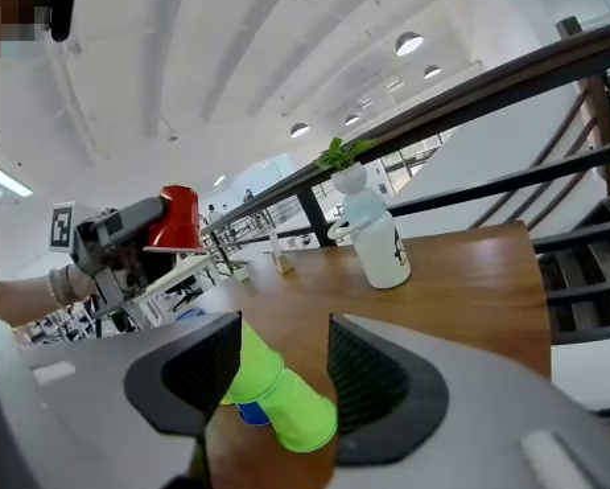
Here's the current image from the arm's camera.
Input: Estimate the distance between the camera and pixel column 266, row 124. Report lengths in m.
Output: 4.93
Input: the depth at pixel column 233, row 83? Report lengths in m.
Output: 3.23
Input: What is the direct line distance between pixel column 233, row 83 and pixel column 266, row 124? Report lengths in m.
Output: 1.75
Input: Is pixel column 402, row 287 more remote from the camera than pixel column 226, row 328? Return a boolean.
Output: True
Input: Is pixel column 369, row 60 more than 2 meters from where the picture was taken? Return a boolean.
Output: True
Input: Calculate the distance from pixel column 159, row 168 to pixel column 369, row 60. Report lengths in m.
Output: 5.80
